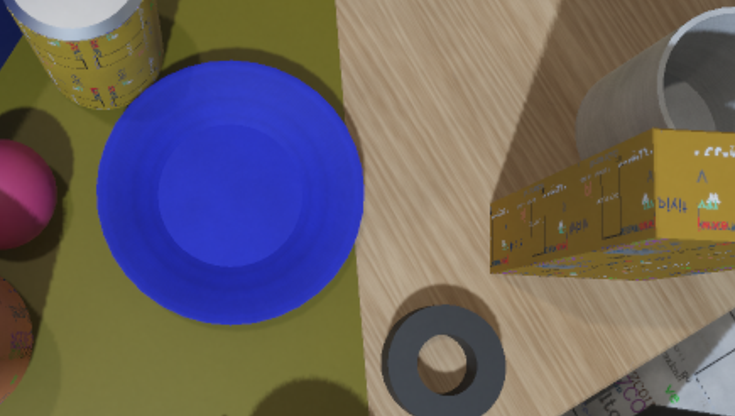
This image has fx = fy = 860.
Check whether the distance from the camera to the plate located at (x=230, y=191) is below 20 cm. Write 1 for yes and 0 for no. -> 0
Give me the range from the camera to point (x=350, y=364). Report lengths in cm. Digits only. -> 47.1
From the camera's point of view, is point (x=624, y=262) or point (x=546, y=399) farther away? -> point (x=546, y=399)
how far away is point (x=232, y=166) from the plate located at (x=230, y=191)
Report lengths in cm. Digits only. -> 1.4
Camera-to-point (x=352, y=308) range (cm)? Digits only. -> 47.6
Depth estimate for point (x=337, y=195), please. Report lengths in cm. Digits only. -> 46.9
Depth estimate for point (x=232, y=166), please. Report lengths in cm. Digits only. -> 47.1
